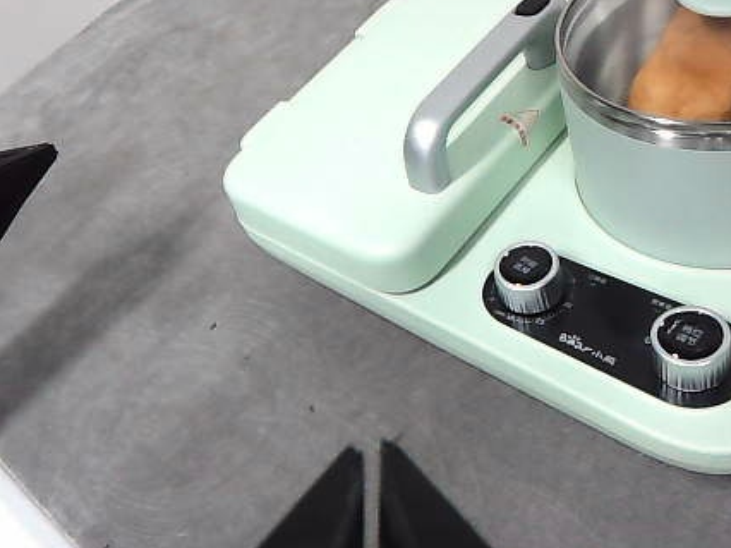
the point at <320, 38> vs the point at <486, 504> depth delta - 13.1 inches
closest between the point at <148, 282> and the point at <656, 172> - The point at <656, 172>
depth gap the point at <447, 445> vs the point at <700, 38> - 2.6 inches
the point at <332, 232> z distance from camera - 17.0 inches
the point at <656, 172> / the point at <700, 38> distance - 2.6 inches
